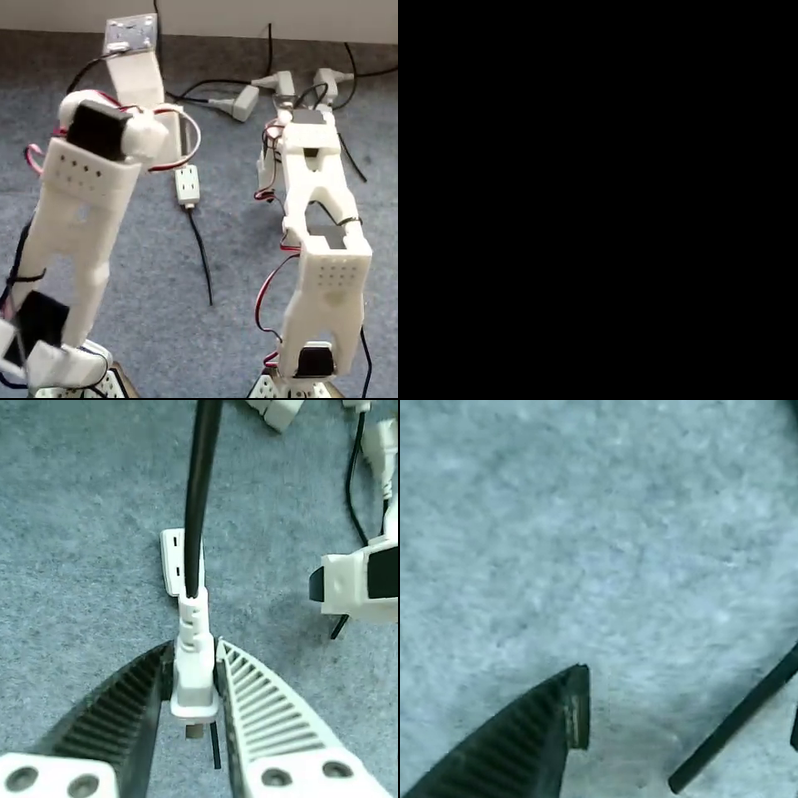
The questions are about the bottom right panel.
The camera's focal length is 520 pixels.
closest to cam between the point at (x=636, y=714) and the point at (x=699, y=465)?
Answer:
The point at (x=699, y=465)
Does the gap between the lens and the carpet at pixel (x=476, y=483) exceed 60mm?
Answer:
Yes
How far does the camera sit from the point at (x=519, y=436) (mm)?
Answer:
102mm
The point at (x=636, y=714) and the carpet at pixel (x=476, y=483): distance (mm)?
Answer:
69mm
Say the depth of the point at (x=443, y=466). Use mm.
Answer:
105mm
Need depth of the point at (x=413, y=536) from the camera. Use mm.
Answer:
113mm
